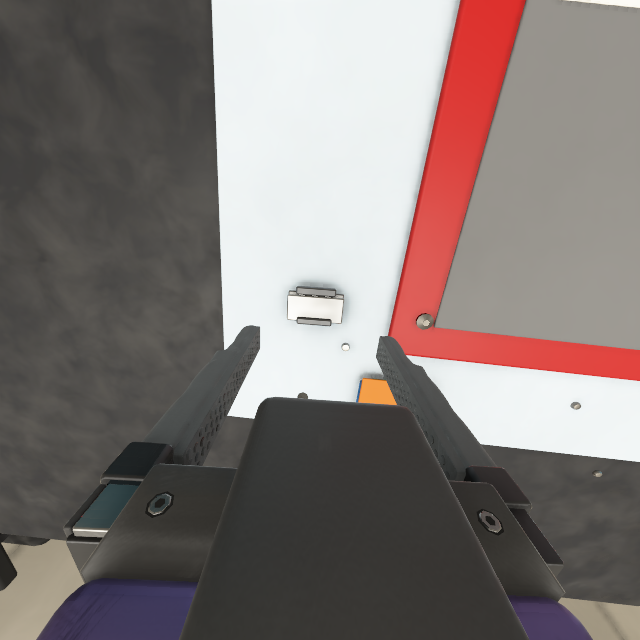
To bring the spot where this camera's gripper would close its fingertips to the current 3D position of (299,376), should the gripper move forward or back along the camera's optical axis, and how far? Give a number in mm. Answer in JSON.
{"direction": "forward", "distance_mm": 103}

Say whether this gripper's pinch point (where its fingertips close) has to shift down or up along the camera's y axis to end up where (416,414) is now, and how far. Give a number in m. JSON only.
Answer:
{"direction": "down", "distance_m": 0.025}

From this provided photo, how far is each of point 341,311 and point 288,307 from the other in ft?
0.167

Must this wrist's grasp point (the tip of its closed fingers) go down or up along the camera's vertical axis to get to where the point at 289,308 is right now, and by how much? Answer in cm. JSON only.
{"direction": "up", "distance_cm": 2.6}

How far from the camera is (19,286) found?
255 millimetres

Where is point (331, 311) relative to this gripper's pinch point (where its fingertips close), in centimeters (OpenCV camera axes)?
(1.1, -2.3, 6.4)

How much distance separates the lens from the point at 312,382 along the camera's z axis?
0.273m

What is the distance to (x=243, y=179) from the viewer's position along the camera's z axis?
20.7 centimetres

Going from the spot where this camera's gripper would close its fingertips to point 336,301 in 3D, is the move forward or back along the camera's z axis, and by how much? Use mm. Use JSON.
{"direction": "forward", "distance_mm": 60}

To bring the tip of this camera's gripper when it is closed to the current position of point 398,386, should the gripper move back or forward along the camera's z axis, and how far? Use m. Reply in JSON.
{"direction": "back", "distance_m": 0.043}

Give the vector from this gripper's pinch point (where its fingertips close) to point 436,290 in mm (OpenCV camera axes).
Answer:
(108, -42, 56)

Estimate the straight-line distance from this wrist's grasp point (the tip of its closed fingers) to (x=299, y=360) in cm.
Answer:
10.2

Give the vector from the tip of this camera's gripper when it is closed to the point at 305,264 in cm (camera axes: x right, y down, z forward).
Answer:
(-1.3, -6.7, 6.1)

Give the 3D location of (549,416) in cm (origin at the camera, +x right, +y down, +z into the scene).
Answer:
(25.9, 10.9, 27.5)

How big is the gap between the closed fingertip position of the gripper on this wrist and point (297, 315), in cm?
7.3

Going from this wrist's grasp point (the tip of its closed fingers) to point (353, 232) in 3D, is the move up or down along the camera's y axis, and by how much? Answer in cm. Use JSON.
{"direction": "up", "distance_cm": 9.3}

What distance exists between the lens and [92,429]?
31.9cm

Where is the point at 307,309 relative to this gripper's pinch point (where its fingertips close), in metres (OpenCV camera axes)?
(-0.012, -0.025, 0.065)

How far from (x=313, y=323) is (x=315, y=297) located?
0.98 inches

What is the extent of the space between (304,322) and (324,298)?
0.098 ft
